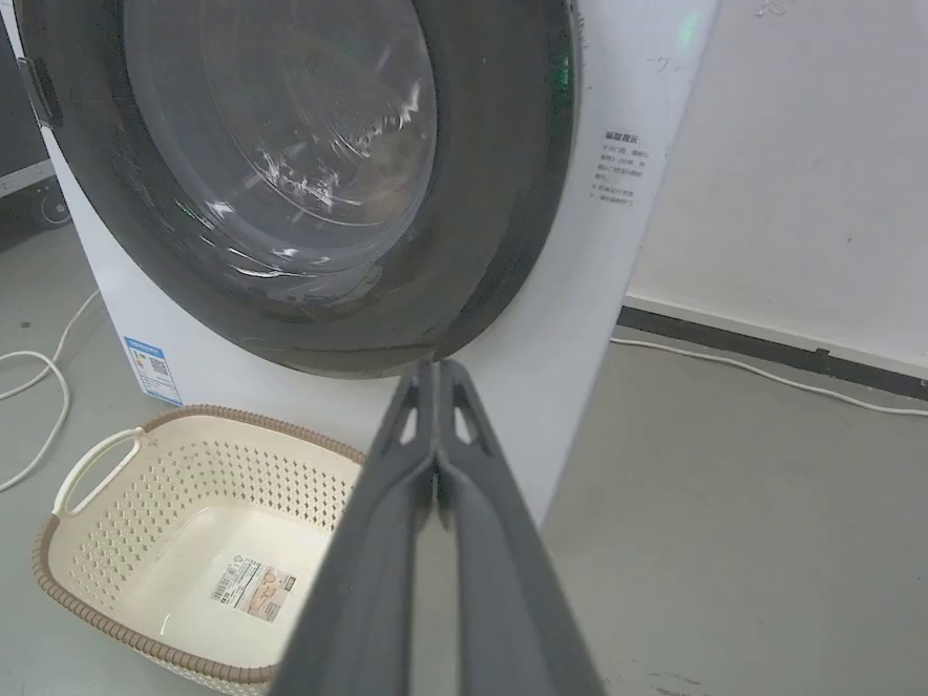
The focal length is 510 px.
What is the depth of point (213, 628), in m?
0.546
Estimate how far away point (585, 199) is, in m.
0.360
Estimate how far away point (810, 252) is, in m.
0.803
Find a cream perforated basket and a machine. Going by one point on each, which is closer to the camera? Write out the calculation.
Cream perforated basket: at (180, 556), depth ≈ 60.7 cm
Machine: at (362, 147), depth ≈ 45.1 cm
Compare the depths: 45.1 < 60.7
Answer: machine
